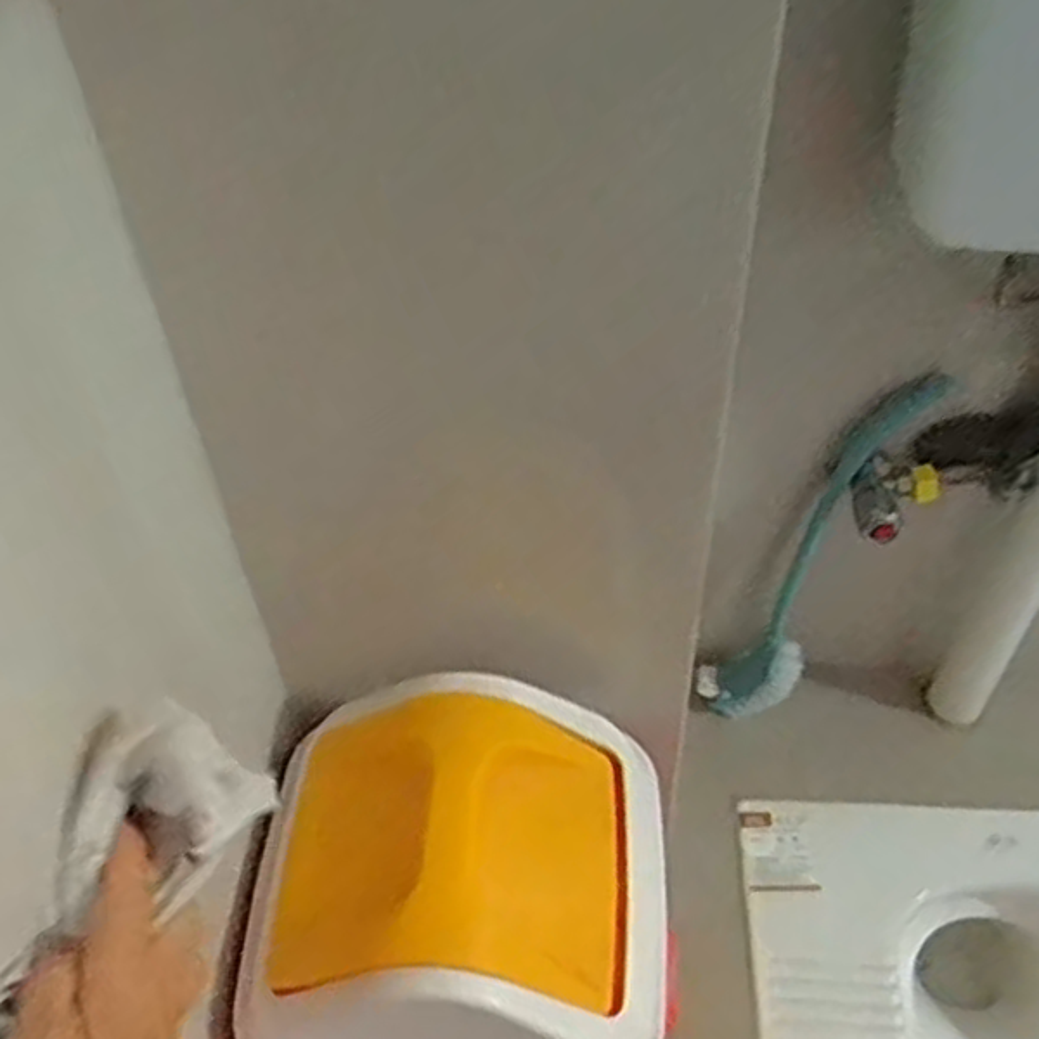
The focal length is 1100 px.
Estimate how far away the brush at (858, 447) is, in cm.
92.2
